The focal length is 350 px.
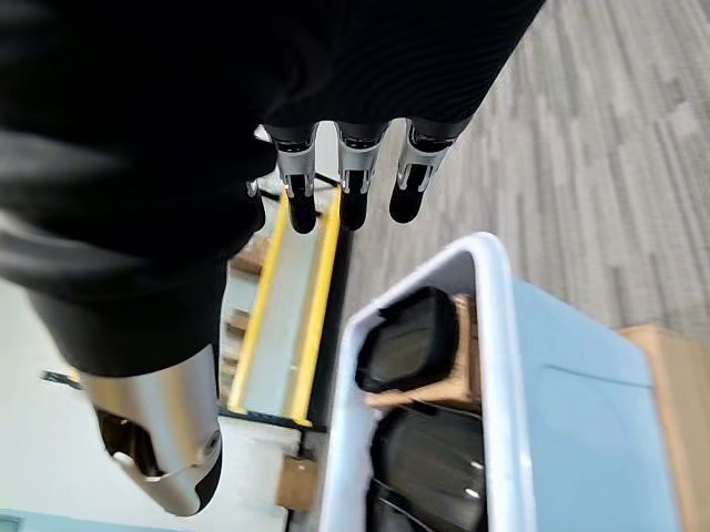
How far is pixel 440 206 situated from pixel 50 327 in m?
1.23

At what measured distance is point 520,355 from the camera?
0.996 feet

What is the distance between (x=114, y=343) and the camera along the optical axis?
6.7 centimetres

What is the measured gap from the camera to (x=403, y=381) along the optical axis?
1.446 ft

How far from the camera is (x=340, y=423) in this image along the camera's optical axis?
600 millimetres

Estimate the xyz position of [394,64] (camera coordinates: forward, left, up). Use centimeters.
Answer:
(7.1, -1.1, 4.4)

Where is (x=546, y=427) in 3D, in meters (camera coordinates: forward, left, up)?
(0.295, -0.175, -0.121)

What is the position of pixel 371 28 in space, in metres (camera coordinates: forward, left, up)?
(0.063, -0.006, 0.045)

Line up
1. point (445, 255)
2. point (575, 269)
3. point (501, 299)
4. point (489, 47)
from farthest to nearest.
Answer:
point (575, 269) > point (445, 255) > point (501, 299) > point (489, 47)

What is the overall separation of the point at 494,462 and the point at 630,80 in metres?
0.83

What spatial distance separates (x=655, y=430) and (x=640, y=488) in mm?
77

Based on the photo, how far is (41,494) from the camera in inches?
59.64

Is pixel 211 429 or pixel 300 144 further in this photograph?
pixel 300 144

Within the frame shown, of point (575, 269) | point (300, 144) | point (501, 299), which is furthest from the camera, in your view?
point (575, 269)

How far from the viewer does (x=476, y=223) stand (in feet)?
3.32

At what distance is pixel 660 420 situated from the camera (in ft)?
1.28

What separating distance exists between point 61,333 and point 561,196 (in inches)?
36.41

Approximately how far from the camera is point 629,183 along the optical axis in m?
0.65

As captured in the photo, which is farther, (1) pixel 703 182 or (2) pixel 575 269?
(2) pixel 575 269

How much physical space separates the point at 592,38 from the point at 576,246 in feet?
1.64

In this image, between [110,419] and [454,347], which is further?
[454,347]

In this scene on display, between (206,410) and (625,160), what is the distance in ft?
2.81

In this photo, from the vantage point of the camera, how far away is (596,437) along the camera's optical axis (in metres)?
0.33
